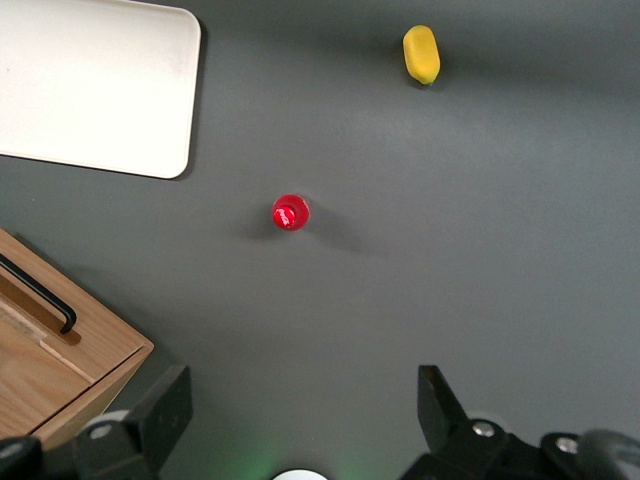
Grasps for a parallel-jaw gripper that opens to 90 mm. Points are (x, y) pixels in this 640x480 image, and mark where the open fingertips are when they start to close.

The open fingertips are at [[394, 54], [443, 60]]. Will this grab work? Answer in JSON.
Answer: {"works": true}

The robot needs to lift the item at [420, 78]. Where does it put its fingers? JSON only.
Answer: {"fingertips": [[396, 75], [441, 39]]}

